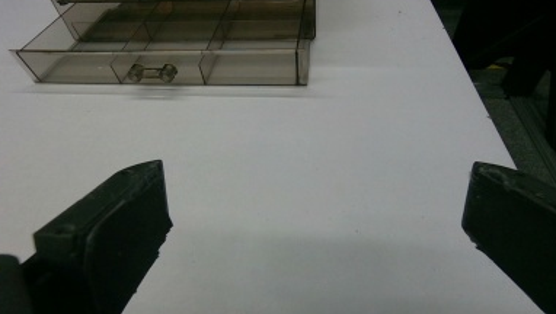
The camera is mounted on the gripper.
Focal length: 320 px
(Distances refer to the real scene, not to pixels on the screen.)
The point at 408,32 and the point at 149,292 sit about 283 mm from each other.
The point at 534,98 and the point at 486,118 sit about 1214 mm from each other.
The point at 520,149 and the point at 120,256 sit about 1177 mm from each other.
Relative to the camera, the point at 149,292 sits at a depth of 140 mm.
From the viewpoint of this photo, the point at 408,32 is 281 mm away.
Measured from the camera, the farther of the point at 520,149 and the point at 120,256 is the point at 520,149.
